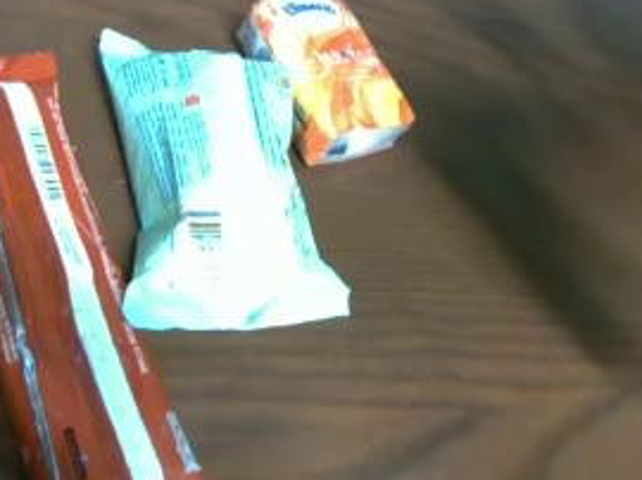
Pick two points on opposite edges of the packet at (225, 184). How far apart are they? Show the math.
Physical size: about 10.1 cm
Edges: (213, 52), (239, 329)
Apparent size = sqrt((239 - 213)^2 + (329 - 52)^2) = 278 px
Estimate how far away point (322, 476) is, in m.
0.26
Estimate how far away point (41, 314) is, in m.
0.23
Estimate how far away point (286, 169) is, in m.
0.28
